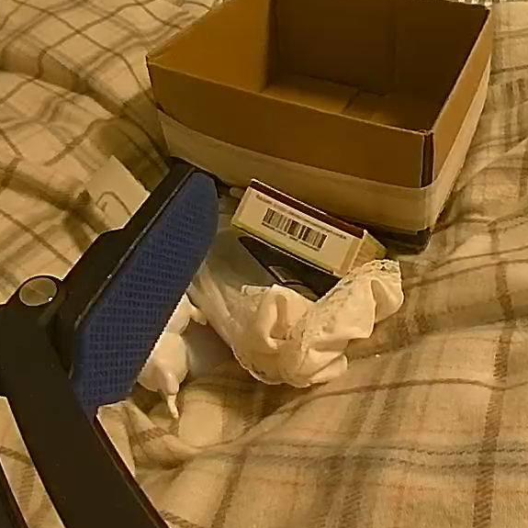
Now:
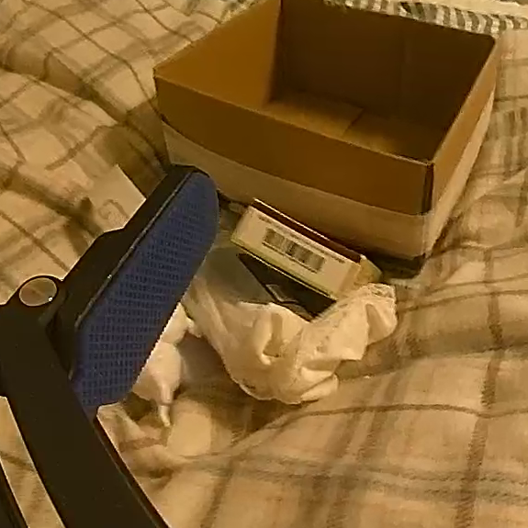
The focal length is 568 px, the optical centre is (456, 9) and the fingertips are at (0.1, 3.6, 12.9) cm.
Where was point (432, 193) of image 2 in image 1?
[432, 164]
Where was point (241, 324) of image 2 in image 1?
[245, 309]
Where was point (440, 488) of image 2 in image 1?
[457, 462]
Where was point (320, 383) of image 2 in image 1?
[329, 364]
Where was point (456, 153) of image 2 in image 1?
[455, 125]
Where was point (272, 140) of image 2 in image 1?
[268, 121]
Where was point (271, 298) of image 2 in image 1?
[274, 280]
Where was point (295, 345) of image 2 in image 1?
[301, 327]
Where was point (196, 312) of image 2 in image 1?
[200, 300]
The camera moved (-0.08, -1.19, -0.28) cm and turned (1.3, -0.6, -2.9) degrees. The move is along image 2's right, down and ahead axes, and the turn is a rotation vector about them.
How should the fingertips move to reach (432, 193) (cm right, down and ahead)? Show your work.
In image 1: (432, 164)
Lens distortion: too large to triangulate
Estimated depth ≈ 33.9 cm
Right of the camera ≈ -1.5 cm
Down from the camera ≈ 11.4 cm
From the fingertips = (right, down, depth) − fingertips = (-1.5, 11.4, 33.9) − (0.1, 3.6, 12.9) = (-1.6, 7.8, 21.0) cm
Is that point where the fingertips would close? no
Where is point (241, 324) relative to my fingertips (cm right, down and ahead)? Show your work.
In image 1: (245, 309)
Lens distortion: too large to triangulate
Estimated depth ≈ 26.3 cm
Right of the camera ≈ -11.9 cm
Down from the camera ≈ 17.5 cm
From the fingertips = (right, down, depth) − fingertips = (-11.9, 17.5, 26.3) − (0.1, 3.6, 12.9) = (-12.0, 13.9, 13.4) cm
Is that point where the fingertips would close? no
